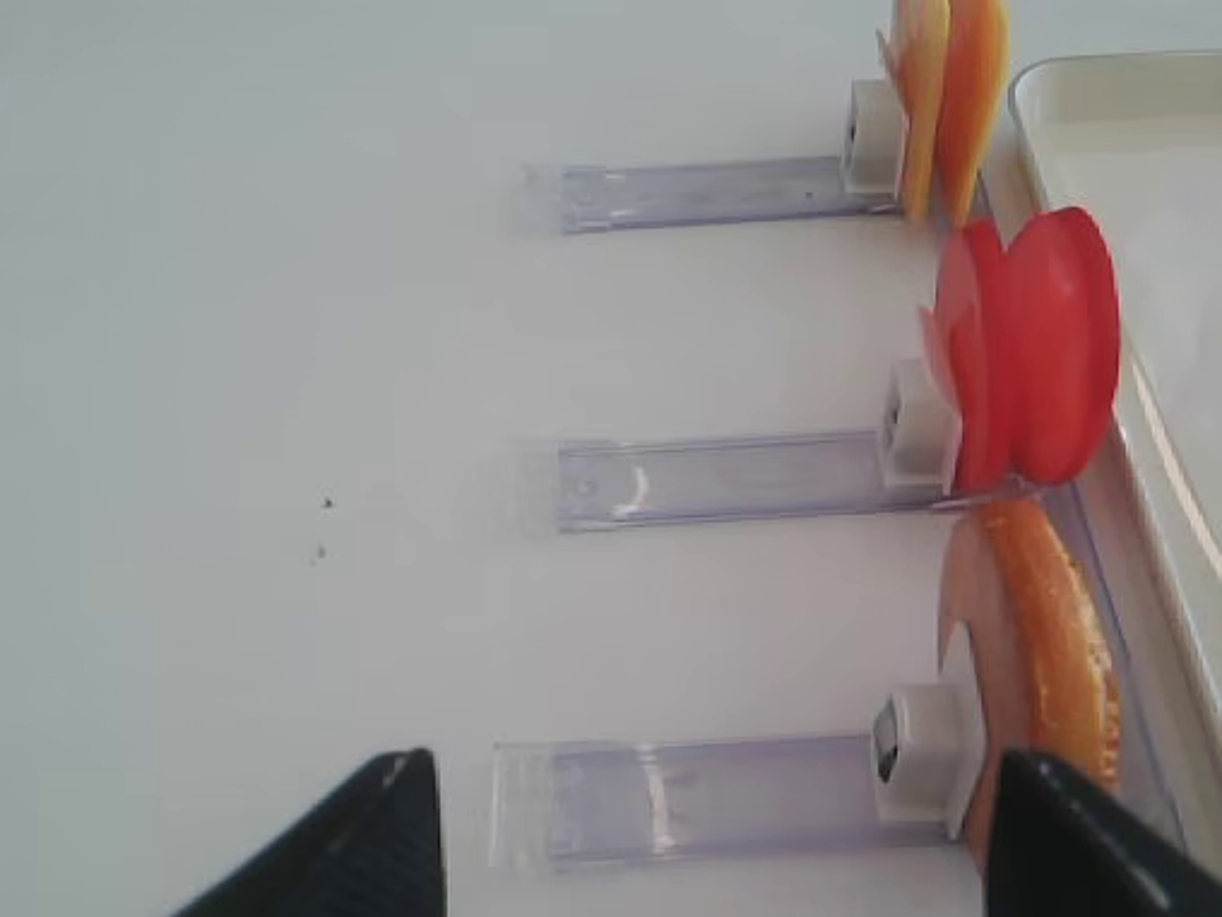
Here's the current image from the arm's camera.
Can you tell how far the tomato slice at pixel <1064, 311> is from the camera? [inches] 13 inches
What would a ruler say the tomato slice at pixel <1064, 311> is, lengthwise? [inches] 3 inches
